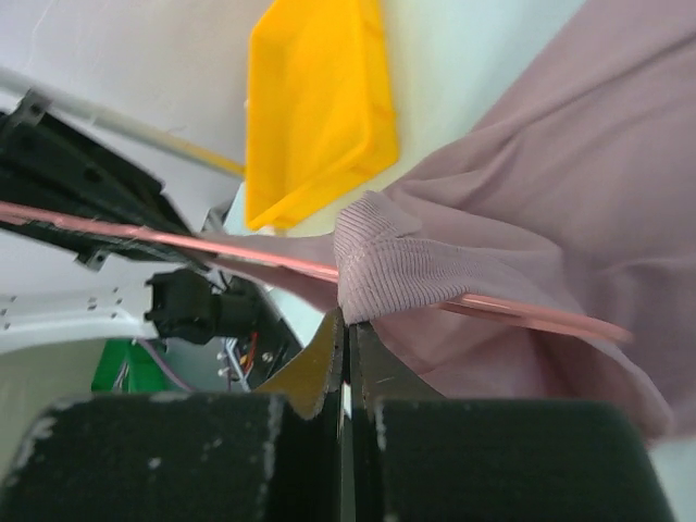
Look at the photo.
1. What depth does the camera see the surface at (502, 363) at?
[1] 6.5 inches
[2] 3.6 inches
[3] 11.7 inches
[3] 11.7 inches
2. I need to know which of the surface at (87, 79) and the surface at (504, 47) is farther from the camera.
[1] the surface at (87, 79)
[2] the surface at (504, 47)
[1] the surface at (87, 79)
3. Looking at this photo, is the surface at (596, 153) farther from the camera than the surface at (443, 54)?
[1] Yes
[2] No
[2] No
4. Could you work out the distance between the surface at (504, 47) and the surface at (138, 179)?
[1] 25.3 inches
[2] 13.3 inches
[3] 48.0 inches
[2] 13.3 inches
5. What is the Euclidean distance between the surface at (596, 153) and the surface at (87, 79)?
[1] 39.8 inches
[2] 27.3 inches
[2] 27.3 inches
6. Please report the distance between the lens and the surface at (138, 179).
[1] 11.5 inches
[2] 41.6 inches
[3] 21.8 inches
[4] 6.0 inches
[1] 11.5 inches
